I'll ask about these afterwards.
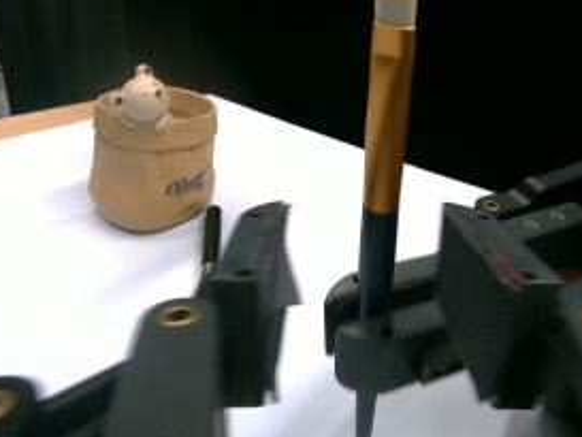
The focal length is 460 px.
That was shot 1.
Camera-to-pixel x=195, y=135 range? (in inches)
11.9
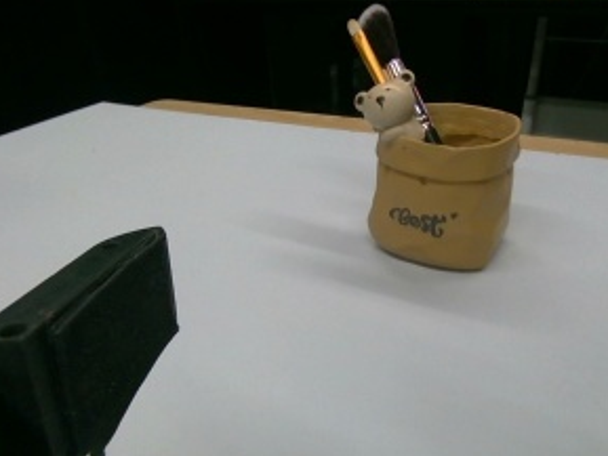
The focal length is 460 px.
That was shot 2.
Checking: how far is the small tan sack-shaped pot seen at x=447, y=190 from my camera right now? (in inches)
8.9
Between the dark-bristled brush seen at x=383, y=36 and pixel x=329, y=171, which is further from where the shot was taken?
pixel x=329, y=171
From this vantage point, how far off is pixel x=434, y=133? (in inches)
9.7
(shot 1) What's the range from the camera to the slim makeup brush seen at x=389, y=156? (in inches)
3.5
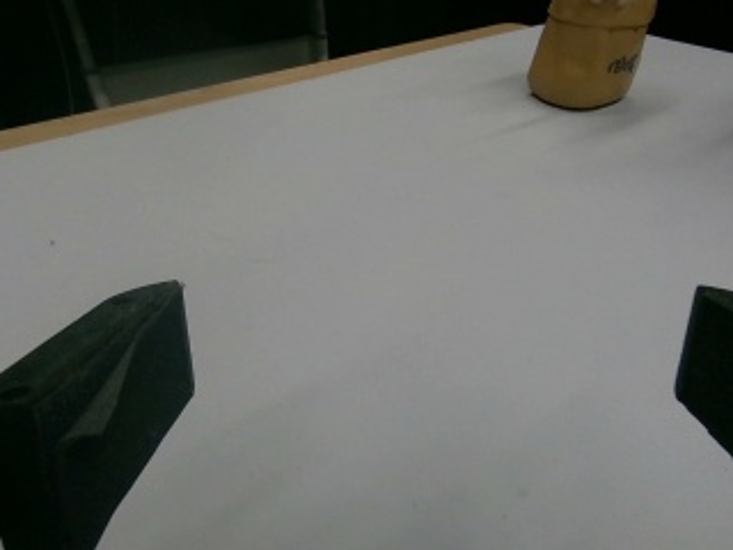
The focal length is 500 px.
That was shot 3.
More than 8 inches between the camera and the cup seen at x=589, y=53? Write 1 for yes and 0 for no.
1
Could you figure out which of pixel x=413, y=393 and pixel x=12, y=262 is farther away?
pixel x=12, y=262
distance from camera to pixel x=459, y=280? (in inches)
8.9
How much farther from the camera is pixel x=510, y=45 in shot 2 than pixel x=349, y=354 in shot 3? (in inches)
55.6
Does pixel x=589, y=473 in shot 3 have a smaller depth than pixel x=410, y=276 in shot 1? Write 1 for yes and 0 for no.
0
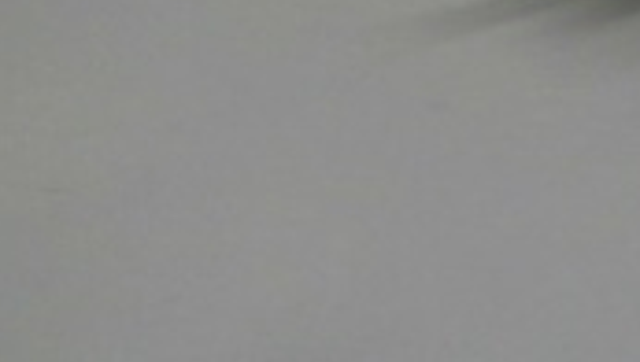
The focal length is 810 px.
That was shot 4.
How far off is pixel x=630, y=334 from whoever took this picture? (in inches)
8.3
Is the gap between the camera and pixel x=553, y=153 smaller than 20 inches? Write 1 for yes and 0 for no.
1
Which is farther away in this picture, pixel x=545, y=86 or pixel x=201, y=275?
pixel x=545, y=86
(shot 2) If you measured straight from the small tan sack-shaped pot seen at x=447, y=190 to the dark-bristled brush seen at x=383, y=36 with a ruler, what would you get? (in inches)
4.0
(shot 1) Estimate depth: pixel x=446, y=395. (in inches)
9.1
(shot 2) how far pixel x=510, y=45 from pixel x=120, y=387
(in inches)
73.1
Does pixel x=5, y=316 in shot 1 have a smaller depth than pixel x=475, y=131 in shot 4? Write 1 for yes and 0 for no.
1
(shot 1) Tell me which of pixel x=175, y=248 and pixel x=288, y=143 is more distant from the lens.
pixel x=288, y=143
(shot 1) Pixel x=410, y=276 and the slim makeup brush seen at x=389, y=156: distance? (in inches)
2.0
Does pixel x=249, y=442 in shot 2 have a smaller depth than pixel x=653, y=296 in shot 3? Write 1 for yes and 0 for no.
1
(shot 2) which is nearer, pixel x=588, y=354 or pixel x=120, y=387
pixel x=120, y=387
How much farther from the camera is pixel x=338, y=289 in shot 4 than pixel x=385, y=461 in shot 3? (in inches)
2.4
